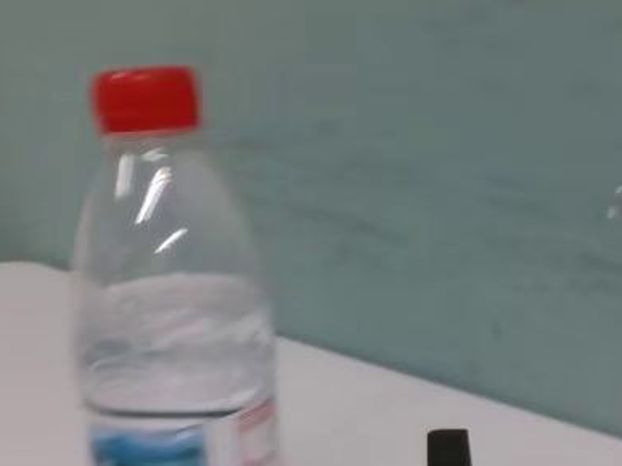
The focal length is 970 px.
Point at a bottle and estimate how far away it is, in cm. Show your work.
Pixel: (184, 391)
Opposite edges: (78, 378), (275, 360)
Size in pixels = sqrt((275 - 78)^2 + (378 - 360)^2) = 198 px
Real size ≈ 6.2 cm
Distance from the camera = focal length * real size / size in pixels = 970 * 6.2 / 198 = 30.4 cm
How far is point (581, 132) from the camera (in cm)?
52.3
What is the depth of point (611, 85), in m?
0.50
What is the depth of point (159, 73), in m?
0.29
